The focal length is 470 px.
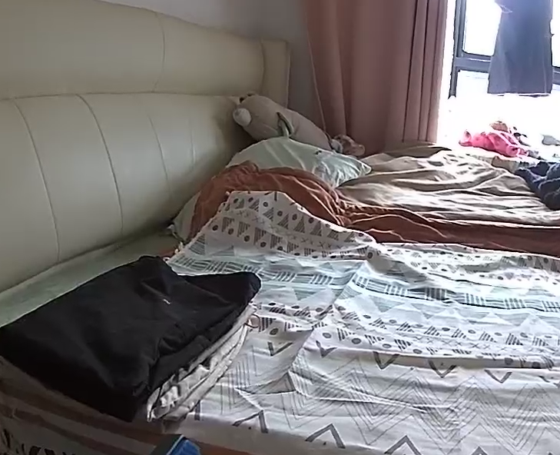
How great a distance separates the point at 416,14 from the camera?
1.787 metres

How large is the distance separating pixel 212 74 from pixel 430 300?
3.758ft

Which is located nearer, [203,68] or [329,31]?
[203,68]

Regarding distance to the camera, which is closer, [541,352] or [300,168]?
[541,352]

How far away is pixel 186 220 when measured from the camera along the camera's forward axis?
4.378ft

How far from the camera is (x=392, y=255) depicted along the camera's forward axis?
1093mm

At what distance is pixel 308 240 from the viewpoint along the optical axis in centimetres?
115.6

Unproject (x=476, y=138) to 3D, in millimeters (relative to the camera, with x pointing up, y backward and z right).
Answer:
(428, -2019, 872)

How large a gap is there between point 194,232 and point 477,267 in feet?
2.335

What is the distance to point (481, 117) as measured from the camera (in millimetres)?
2222

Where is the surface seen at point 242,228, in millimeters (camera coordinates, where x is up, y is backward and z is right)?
(-2, -1166, -92)

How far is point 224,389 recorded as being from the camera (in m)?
0.545

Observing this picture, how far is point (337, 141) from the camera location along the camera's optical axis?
75.64 inches

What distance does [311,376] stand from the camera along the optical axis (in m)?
0.568

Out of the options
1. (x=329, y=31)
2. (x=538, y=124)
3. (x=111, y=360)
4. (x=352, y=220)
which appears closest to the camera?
(x=111, y=360)

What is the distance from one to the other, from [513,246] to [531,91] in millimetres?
1312

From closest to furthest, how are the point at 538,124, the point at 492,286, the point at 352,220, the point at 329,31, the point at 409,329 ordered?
1. the point at 409,329
2. the point at 492,286
3. the point at 352,220
4. the point at 329,31
5. the point at 538,124

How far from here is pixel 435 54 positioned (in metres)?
1.802

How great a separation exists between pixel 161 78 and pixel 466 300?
1.047m

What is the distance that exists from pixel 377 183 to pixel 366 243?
48.3 centimetres

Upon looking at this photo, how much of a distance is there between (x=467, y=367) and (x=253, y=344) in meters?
0.301

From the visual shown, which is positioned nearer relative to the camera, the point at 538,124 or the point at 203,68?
the point at 203,68

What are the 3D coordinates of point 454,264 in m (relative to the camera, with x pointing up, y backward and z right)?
(-0.080, -1.027, 0.394)
